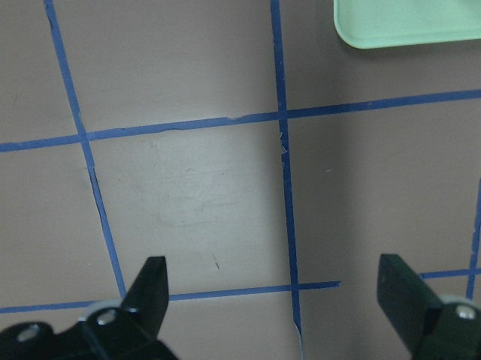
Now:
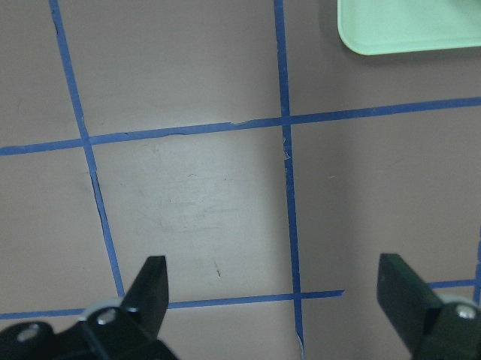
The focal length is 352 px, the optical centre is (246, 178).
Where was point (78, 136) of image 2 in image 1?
[75, 132]
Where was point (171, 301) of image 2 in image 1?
[171, 294]
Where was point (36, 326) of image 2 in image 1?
on the gripper
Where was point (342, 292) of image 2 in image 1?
[339, 283]
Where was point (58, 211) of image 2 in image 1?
[57, 207]
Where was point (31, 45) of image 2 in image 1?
[26, 41]
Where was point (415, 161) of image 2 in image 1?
[411, 154]
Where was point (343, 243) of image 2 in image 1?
[340, 235]
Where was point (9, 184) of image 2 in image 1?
[7, 180]
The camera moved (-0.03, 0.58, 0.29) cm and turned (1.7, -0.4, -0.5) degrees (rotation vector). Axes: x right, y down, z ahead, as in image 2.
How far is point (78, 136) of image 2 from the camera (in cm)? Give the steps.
Match in image 1: (75, 132)
Lens distortion: small
Without the rotation = (75, 132) rotated by (-1.7, 0.4, 0.5) degrees = (79, 141)
Disparity in y = 141 - 136 = 5 px, too small to triangulate
Depth ≈ 41.2 cm
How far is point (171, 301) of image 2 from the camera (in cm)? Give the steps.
Match in image 1: (171, 294)
Lens distortion: small
Without the rotation = (171, 294) rotated by (-1.7, 0.4, 0.5) degrees = (172, 305)
Disparity in y = 305 - 301 = 4 px, too small to triangulate
Depth ≈ 47.5 cm
